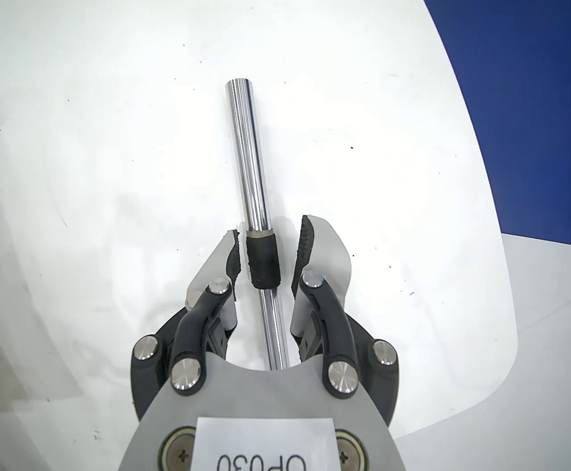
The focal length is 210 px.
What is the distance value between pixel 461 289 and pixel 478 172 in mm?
83

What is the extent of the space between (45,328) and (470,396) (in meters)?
0.345

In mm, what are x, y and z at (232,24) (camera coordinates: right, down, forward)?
(-26, -125, 122)

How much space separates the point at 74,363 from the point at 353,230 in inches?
9.04

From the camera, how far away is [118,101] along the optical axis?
5.02 inches

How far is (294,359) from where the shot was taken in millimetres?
149

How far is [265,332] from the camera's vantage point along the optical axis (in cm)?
14.1

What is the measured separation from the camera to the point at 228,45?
123 mm

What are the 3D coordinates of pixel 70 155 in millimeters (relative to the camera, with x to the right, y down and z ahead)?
(-134, -49, 132)

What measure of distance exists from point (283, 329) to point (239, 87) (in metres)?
0.148

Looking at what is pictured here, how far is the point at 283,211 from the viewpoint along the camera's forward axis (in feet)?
0.449

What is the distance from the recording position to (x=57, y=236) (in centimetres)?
13.9

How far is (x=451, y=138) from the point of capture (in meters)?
0.131

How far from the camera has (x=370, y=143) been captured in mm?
132

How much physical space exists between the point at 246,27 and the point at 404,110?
0.110m

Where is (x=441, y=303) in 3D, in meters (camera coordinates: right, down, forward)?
(0.120, 0.053, 0.147)

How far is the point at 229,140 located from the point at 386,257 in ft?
0.420

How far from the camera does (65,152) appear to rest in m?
0.132
